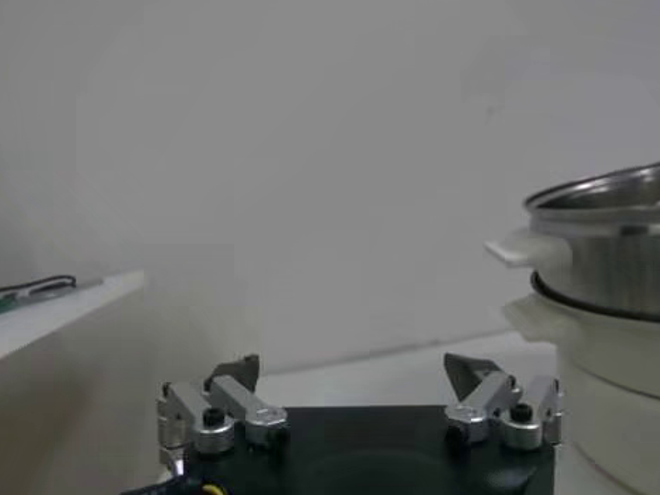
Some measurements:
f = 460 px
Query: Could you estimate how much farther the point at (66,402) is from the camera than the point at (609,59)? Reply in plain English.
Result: The point at (66,402) is farther by 15 centimetres.
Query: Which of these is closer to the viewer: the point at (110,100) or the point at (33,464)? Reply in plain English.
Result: Closer: the point at (110,100)
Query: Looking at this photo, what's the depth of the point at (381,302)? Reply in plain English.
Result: It's roughly 71 centimetres from the lens.
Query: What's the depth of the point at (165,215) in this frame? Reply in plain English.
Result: Approximately 71 centimetres.
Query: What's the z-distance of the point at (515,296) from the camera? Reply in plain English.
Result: Its depth is about 69 centimetres.
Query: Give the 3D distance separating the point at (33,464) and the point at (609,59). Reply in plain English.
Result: Just about 112 centimetres.
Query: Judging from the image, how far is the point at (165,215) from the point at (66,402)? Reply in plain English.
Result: About 37 centimetres.
